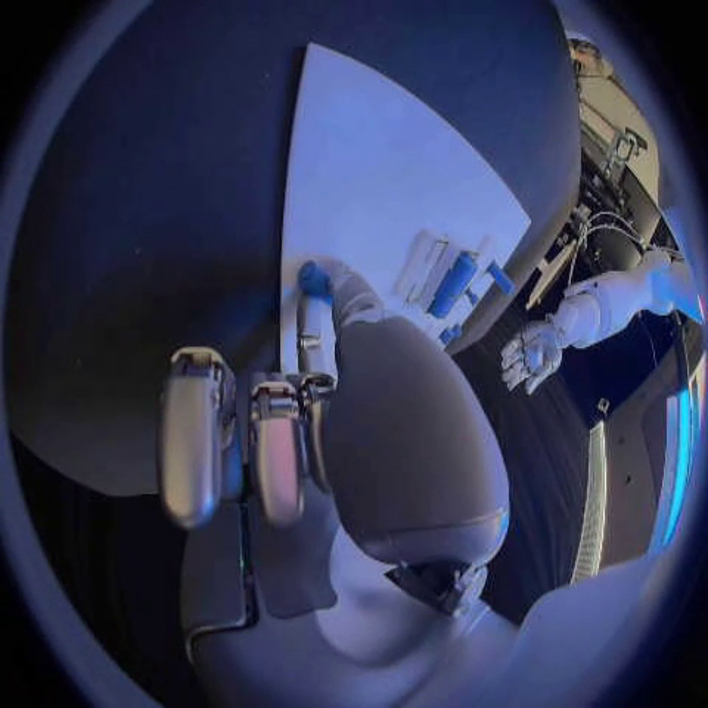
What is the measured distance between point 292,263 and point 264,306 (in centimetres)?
3.2

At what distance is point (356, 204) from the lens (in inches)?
4.18

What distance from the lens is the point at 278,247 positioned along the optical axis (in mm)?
103

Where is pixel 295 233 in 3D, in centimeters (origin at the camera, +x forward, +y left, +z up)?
(10.2, 3.0, 5.3)

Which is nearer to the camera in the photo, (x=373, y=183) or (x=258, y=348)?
(x=373, y=183)

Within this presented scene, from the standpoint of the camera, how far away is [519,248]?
291 mm

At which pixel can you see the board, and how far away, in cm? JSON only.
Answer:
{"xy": [384, 162], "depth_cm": 9.4}

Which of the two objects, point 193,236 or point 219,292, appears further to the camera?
point 219,292

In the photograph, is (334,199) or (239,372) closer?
(334,199)

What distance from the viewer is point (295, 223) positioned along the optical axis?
0.320ft

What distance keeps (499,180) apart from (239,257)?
23.8cm

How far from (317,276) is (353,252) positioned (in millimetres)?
30

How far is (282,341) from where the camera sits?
0.158 metres

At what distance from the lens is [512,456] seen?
0.871 m

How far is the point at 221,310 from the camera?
4.32 inches

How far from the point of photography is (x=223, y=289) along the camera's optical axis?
101 mm

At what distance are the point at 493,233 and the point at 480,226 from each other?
0.050 metres

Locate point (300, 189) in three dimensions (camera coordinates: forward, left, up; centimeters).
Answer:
(8.6, 2.5, 6.6)
